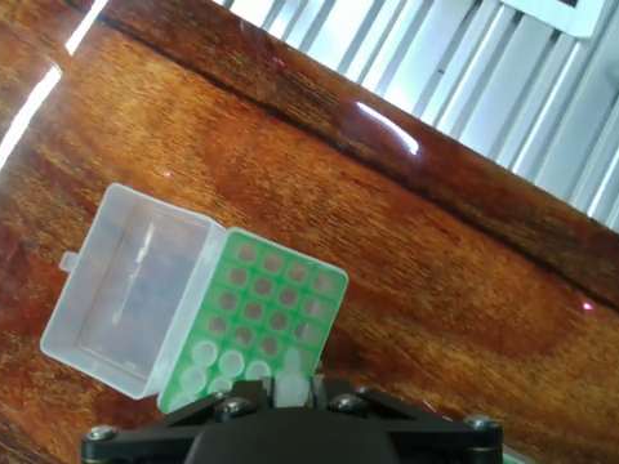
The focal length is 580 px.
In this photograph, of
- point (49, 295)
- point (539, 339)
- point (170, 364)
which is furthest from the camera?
point (539, 339)

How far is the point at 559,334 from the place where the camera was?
0.530m

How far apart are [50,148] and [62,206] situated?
0.052 metres

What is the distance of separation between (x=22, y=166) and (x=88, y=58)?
4.36 inches

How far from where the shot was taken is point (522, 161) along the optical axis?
21.35 inches

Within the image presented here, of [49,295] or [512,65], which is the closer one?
[49,295]

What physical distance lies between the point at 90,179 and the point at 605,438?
1.669 feet

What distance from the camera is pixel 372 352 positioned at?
1.688ft

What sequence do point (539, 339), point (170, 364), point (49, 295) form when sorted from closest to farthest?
1. point (170, 364)
2. point (49, 295)
3. point (539, 339)

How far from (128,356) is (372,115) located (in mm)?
294

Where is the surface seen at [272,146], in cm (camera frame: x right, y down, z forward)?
(-3.3, -7.7, 52.1)

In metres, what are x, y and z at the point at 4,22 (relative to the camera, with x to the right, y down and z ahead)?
(-0.268, -0.184, 0.509)

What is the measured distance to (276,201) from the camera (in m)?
0.517

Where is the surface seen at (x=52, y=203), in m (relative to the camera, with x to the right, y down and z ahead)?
(-0.222, -0.025, 0.500)

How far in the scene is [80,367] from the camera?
0.394m

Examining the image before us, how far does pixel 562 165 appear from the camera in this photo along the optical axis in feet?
1.792

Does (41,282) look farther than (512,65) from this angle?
No

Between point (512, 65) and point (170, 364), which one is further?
point (512, 65)

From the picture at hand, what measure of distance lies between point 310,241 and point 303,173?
0.062 meters

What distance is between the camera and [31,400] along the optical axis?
48.6 cm

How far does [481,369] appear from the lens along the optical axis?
0.522 metres

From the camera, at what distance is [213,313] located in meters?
0.370

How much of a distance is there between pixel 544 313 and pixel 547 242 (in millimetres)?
64
